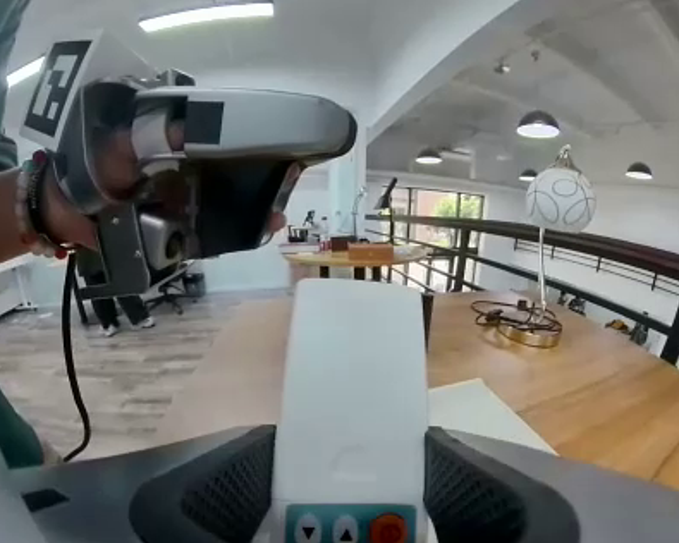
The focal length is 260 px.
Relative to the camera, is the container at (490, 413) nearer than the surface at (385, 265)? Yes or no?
yes
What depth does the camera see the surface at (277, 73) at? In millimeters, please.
3075 millimeters
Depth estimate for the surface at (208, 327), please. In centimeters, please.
225.0 centimeters
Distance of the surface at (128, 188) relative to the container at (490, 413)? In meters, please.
0.341 meters
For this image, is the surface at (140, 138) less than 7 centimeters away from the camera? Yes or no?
no
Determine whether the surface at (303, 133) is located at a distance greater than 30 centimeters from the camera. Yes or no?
no
